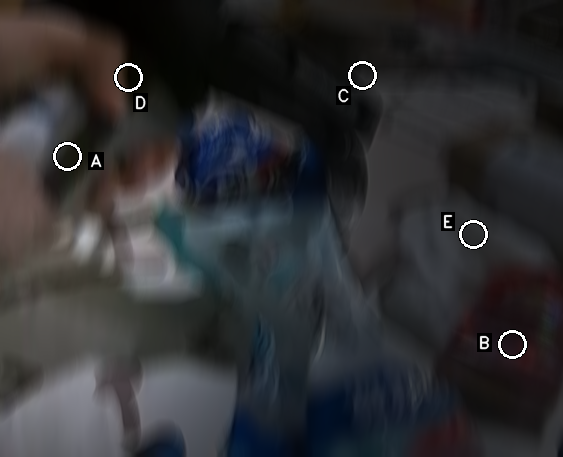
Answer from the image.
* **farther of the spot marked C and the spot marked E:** The spot marked C.
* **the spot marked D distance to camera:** 0.236 m.
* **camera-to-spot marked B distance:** 0.245 m.
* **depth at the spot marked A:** 0.218 m.
